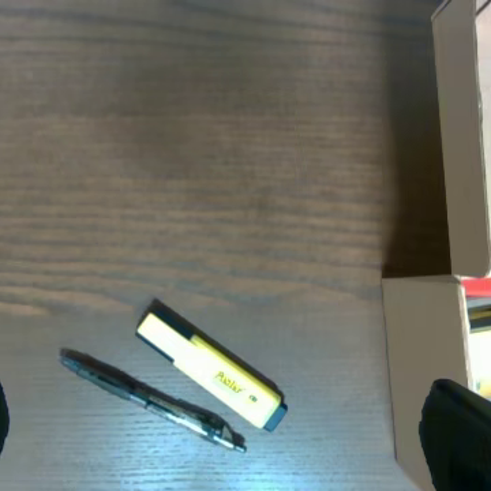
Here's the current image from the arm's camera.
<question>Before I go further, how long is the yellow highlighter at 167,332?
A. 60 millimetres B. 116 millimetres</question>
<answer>B</answer>
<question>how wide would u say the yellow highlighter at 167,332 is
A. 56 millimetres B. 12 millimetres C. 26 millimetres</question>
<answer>C</answer>
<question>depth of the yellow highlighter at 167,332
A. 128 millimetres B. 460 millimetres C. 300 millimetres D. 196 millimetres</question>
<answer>C</answer>
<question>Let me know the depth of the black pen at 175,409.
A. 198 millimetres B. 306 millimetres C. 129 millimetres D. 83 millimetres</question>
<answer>B</answer>
